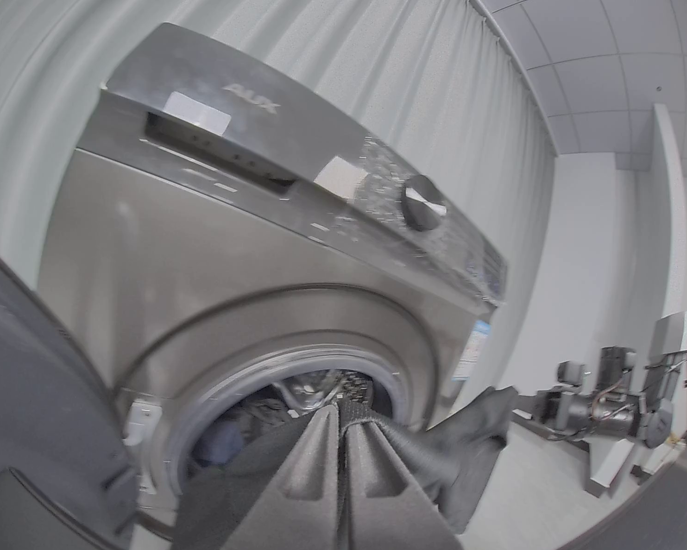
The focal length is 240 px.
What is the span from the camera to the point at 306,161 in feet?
0.565

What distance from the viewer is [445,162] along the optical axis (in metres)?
1.011

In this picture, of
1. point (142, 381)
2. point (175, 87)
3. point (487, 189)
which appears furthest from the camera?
point (487, 189)

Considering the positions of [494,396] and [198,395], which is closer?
[198,395]

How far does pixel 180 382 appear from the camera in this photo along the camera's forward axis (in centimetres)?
16.6

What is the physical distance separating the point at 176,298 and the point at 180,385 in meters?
0.080

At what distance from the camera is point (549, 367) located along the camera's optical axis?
1651 mm

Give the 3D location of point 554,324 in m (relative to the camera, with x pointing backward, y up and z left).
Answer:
(-1.728, -0.432, -1.904)

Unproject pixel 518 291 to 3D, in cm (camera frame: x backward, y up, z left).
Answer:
(-173.2, -12.8, -144.4)

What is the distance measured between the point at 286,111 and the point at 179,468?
339 millimetres

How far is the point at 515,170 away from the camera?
144.5cm

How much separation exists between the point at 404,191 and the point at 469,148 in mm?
1212

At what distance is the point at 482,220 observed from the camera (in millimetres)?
1242

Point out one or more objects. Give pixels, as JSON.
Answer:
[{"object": "shirt", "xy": [450, 452]}]

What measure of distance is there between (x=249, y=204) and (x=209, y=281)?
64 mm

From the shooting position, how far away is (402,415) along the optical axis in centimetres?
31.8

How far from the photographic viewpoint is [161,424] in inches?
6.21

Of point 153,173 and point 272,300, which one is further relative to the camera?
point 272,300
